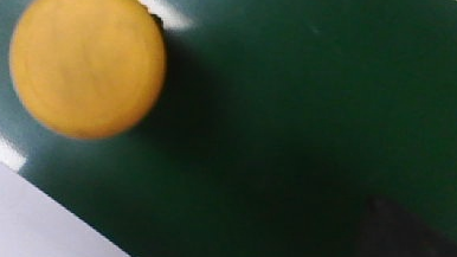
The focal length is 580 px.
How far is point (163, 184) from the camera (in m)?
0.216
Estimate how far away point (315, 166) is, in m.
0.215
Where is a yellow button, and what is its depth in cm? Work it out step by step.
Position in the image: (88, 46)
Edges: (10, 60), (165, 60)
Size in the image = 165 - 10 = 155 px
True size ≈ 3.7 cm
Depth = focal length * true size / size in the image = 580 * 3.7 / 155 = 13.8 cm
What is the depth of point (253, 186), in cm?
21.6
